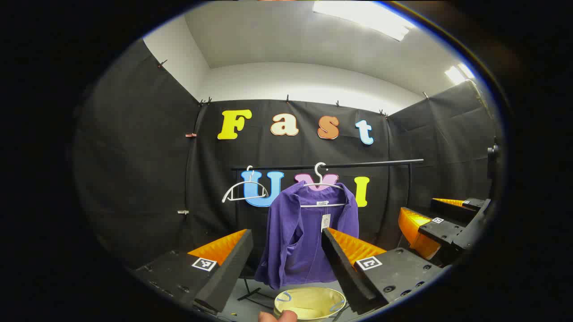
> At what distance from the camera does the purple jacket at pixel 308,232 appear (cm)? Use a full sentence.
The purple jacket at pixel 308,232 sits 54.3 centimetres from the camera.
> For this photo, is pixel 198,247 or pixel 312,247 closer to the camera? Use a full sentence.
Depth-wise, of pixel 198,247 and pixel 312,247, the nearer is pixel 312,247.
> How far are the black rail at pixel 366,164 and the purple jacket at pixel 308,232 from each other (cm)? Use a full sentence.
The real-world distance between the black rail at pixel 366,164 and the purple jacket at pixel 308,232 is approximately 39.7 centimetres.
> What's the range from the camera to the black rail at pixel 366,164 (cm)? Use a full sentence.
Measured from the camera, the black rail at pixel 366,164 is 47.2 centimetres away.
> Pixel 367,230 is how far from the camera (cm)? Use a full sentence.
From the lens, pixel 367,230 is about 101.5 centimetres away.
